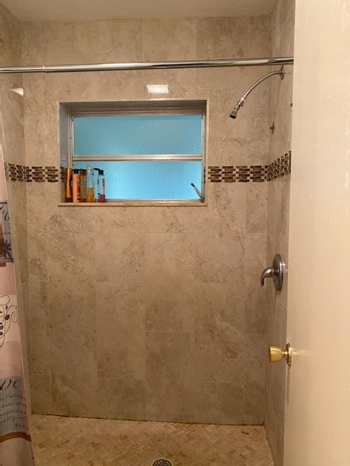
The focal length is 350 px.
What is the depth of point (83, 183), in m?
2.20
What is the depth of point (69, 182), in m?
2.20
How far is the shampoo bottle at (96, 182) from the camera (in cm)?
223.6
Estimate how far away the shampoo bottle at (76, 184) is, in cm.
218.0
